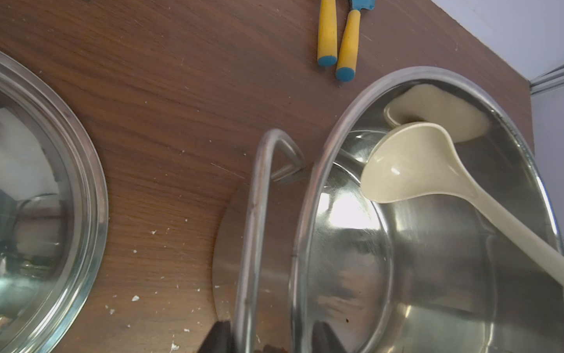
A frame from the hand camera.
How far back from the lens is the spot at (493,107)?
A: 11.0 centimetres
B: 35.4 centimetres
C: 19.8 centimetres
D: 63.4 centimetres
C
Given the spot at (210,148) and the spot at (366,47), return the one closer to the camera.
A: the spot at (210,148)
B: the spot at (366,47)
A
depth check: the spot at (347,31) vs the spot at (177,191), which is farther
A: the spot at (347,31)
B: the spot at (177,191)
A
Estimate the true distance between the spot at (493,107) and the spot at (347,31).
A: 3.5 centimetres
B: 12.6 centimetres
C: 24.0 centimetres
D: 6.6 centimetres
C
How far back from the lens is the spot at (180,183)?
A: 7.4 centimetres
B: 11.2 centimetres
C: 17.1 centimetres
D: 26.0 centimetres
D
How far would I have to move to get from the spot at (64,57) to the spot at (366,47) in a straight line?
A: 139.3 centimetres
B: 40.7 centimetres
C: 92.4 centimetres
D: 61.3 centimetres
B
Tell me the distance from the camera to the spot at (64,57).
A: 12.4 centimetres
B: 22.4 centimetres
B
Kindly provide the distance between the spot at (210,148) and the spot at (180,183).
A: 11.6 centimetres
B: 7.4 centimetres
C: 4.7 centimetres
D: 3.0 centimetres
C
